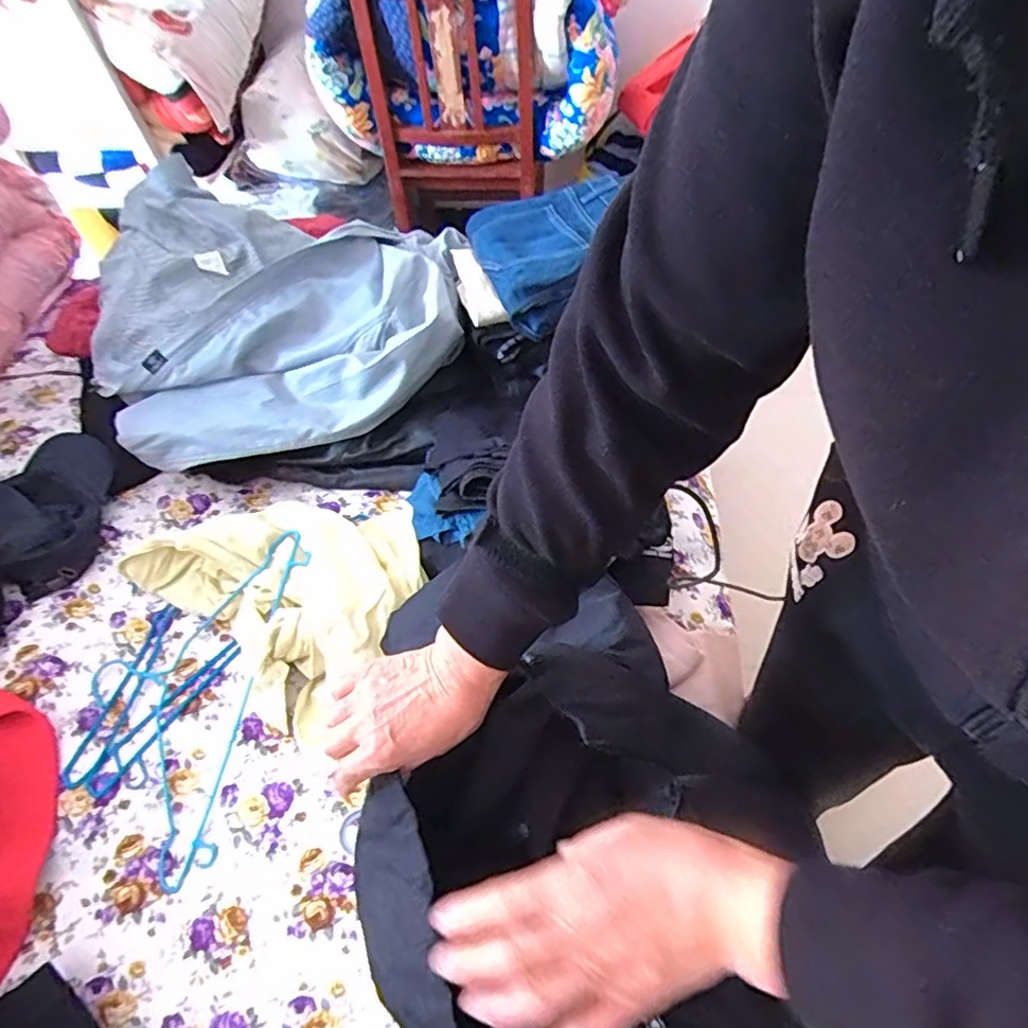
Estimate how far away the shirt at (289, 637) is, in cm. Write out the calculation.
Opposite edges: (130, 551), (315, 744)
Actual span: about 35.1 cm
Span in the image = sqrt((315 - 130)^2 + (744 - 551)^2) = 267 px
Focal length: about 620 px
Distance = focal length * actual span / span in the image = 620 * 35.1 / 267 = 81.5 cm
